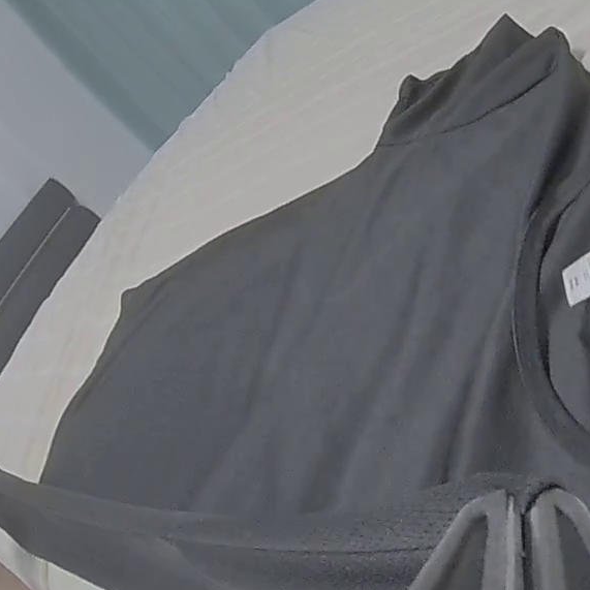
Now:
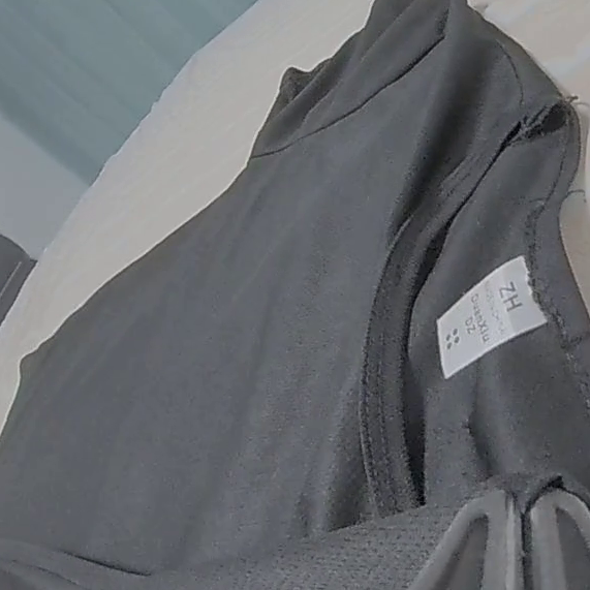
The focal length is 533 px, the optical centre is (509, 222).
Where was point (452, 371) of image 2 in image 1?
[574, 302]
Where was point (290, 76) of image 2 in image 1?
[409, 83]
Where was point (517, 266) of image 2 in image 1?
out of view
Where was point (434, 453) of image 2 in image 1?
[561, 346]
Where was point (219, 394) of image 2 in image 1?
[381, 317]
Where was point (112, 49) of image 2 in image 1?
[183, 16]
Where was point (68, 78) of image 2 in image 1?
[137, 39]
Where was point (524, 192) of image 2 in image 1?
out of view
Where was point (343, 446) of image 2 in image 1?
[502, 342]
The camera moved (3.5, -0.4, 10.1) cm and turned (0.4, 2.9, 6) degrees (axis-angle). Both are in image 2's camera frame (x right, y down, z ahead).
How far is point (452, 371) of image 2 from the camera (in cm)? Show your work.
In image 1: (574, 302)
Lens distortion: small
Without the rotation = (574, 302) rotated by (-0.4, -2.9, -6) degrees = (555, 300)
Parallax in x = 555 - 452 = 103 px
Pixels from centre = 555 - 509 = 46 px
Depth = (focal length * move right - pixels from centre * move ahead) / parallax = (533 * 3.5 - 46 * 10.1) / 103 = (1865.5 - 464.6) / 103 = 1400.9 / 103 = 13.6 cm
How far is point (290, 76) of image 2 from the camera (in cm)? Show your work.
In image 1: (409, 83)
Lens distortion: too large to triangulate
Depth: about 37.3 cm
